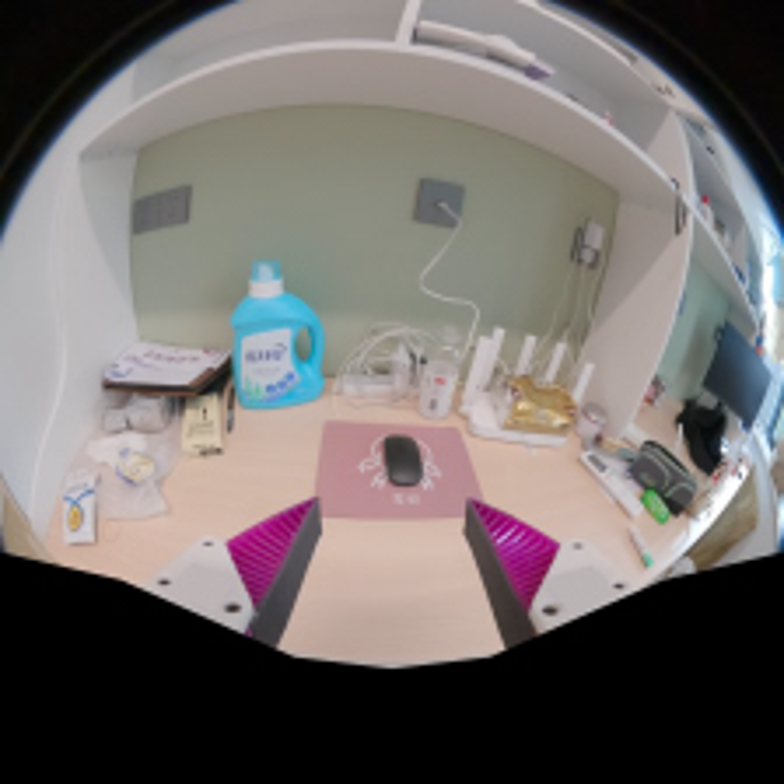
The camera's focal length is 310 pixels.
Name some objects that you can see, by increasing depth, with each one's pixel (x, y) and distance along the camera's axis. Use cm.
pink mouse pad: [351, 484]; 45.0 cm
white power strip: [614, 484]; 46.4 cm
black computer mouse: [400, 453]; 49.2 cm
brown clipboard: [208, 376]; 50.0 cm
blue detergent bottle: [267, 372]; 52.6 cm
gold foil package: [519, 404]; 54.7 cm
clear plastic bottle: [442, 369]; 54.8 cm

